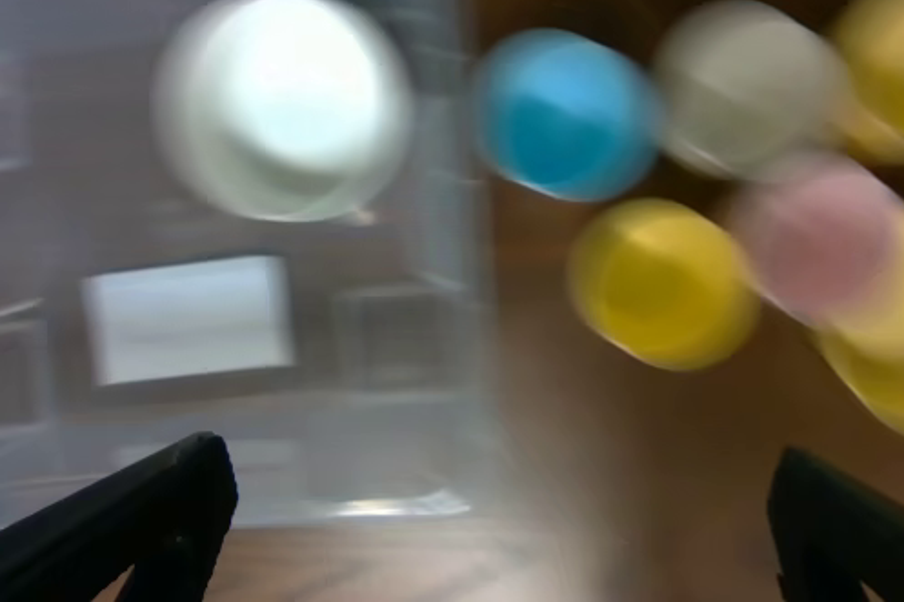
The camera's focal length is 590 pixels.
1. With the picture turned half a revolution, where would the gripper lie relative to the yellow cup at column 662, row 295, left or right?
Right.
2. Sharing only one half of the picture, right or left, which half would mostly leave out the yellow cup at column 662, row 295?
Left.
